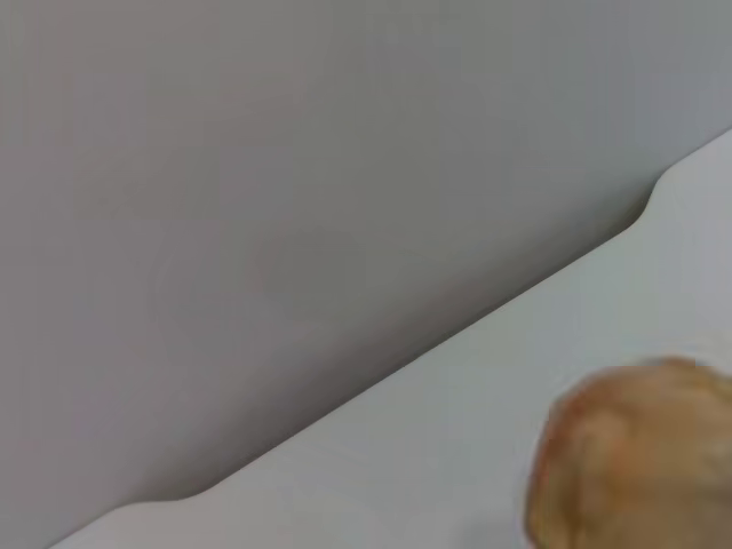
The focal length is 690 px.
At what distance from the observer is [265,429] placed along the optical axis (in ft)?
1.434

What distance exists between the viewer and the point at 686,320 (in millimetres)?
390

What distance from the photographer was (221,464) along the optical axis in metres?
0.436

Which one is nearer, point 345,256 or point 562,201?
point 345,256

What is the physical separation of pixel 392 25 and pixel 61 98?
144 mm

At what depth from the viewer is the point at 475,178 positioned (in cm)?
39.4

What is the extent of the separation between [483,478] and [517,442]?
27 millimetres

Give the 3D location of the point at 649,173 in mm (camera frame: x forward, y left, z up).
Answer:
(465, -192, 69)

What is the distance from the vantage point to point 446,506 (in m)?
0.359

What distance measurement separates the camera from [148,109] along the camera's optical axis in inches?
11.20

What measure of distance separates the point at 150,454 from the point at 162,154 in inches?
7.44

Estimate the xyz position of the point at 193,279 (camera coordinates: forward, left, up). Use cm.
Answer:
(34.5, 8.1, -0.1)

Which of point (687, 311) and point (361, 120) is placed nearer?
point (361, 120)

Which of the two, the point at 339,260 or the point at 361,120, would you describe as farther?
the point at 339,260

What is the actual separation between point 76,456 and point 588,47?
351 millimetres

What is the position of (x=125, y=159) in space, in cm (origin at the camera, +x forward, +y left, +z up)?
(29.3, 9.7, 4.9)

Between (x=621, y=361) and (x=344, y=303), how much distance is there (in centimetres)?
15.6

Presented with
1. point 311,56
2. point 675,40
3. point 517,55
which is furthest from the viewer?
point 675,40

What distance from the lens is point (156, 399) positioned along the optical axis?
0.380 metres

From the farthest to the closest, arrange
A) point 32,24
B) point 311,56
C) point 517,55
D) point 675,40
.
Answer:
point 675,40, point 517,55, point 311,56, point 32,24

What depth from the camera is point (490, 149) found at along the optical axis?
1.266ft

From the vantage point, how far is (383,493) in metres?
0.374

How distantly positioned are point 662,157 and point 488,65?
17.5cm
